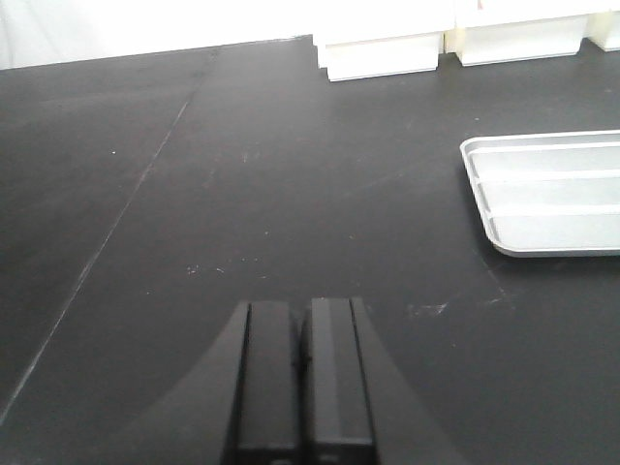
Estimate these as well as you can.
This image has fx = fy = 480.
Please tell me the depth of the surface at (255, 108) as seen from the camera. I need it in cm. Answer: Somewhere near 54.8 cm.
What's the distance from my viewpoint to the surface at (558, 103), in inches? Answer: Roughly 18.2 in.
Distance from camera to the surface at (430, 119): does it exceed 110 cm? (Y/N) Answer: N
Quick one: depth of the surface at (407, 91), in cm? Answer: The camera is 52.9 cm from the surface at (407, 91).
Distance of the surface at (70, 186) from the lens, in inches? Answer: Somewhere near 18.0 in.
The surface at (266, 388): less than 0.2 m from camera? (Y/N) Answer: Y
